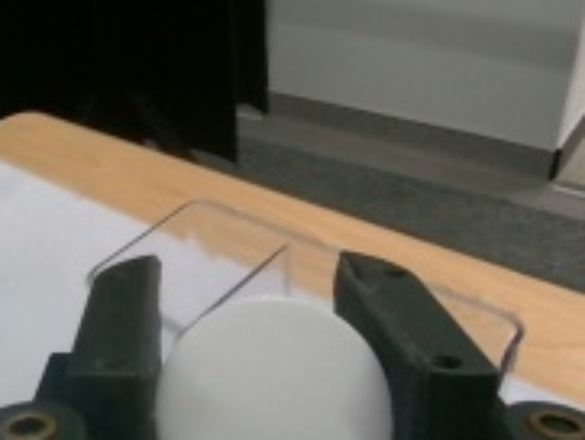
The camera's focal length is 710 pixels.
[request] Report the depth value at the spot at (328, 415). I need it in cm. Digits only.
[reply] 8.3
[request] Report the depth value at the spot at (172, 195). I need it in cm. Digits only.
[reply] 51.8
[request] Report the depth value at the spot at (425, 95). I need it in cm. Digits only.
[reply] 176.4
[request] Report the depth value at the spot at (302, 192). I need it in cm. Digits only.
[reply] 168.7
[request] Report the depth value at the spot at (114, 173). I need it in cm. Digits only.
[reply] 54.8
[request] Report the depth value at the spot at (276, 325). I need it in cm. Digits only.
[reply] 8.6
